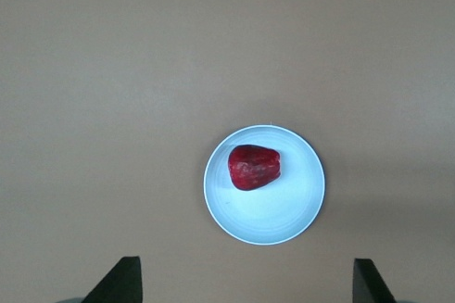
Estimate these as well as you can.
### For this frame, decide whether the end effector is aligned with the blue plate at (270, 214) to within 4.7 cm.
nope

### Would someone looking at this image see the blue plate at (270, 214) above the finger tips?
yep

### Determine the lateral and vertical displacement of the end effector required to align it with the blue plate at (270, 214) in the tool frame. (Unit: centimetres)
right by 1.0, down by 9.6

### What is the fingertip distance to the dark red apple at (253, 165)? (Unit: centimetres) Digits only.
36.8

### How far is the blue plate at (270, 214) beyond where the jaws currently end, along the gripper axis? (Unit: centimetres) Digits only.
43.9

